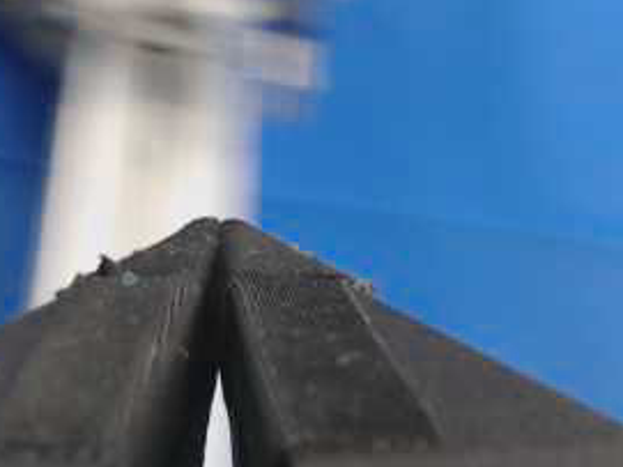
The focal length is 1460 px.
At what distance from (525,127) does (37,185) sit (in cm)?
11.5

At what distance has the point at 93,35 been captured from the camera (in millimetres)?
285

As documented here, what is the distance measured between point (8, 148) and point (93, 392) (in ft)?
0.683

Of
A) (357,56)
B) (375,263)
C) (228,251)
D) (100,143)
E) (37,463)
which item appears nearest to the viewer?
(37,463)

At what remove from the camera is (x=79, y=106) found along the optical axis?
10.58 inches

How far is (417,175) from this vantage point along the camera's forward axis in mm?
319

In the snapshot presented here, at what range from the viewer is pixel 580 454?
0.249ft

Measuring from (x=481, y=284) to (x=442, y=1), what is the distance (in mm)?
87

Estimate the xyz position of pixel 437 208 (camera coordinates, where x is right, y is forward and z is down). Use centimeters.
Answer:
(2.7, 31.5, -0.5)

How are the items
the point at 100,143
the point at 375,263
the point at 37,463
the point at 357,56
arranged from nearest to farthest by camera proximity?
the point at 37,463 → the point at 100,143 → the point at 375,263 → the point at 357,56

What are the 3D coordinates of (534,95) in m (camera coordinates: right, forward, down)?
(0.052, 0.346, -0.032)

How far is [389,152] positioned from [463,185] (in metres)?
0.017

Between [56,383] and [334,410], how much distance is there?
0.059ft

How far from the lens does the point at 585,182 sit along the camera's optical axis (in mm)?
331

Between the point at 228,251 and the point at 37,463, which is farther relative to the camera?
the point at 228,251

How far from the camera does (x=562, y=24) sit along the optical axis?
365 mm

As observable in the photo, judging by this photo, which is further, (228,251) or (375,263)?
(375,263)

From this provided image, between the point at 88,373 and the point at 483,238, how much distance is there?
22.5 cm

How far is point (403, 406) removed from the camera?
0.087 m

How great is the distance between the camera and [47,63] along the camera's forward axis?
12.11 inches

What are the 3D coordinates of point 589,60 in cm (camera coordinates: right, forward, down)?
(6.7, 35.9, -4.2)

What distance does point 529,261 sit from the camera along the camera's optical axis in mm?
312

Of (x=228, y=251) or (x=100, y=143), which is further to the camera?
(x=100, y=143)
